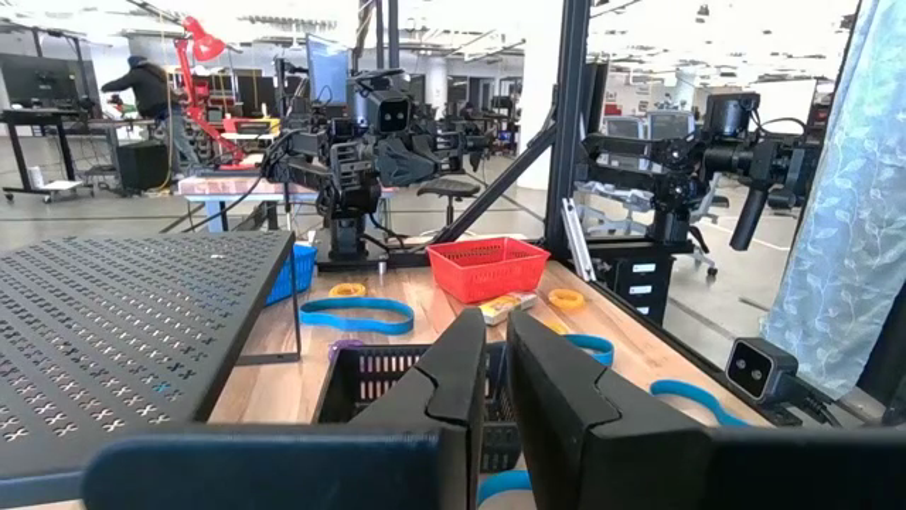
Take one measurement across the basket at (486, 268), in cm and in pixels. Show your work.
Physical size ≈ 15.4 cm
Opposite edges: (435, 276), (545, 260)
Size in the image = √((545 − 435)² + (276 − 260)²) = 111 px
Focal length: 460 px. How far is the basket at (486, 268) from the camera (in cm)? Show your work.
Depth = focal length × physical size / size in the image = 460 × 15.4 / 111 = 63.8 cm
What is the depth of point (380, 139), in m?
0.565
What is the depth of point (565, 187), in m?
0.768
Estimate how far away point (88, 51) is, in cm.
339.7
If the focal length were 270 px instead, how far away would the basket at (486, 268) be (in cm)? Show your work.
Depth = focal length × physical size / size in the image = 270 × 15.4 / 111 = 37.5 cm
